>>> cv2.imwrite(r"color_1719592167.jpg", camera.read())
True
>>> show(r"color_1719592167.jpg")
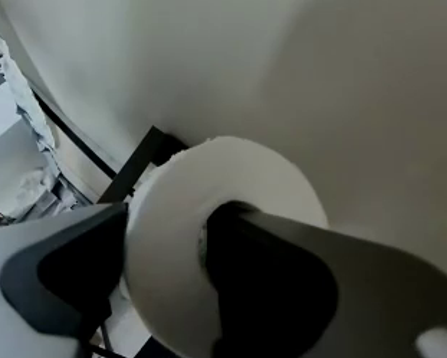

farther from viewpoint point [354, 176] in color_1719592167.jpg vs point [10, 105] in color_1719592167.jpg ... point [10, 105] in color_1719592167.jpg
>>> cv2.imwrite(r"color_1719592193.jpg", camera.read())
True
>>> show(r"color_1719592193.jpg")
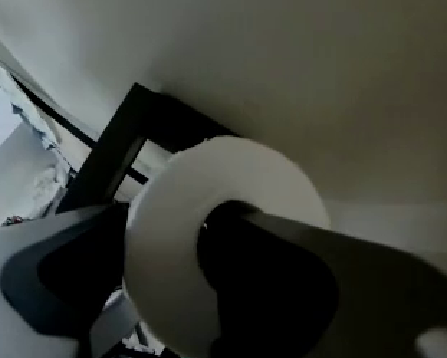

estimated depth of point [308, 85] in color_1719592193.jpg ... 7 cm
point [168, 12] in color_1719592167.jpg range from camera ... 8 cm
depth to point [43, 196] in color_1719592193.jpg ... 259 cm
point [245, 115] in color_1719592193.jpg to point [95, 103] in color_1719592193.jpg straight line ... 25 cm
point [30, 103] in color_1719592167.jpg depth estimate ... 63 cm
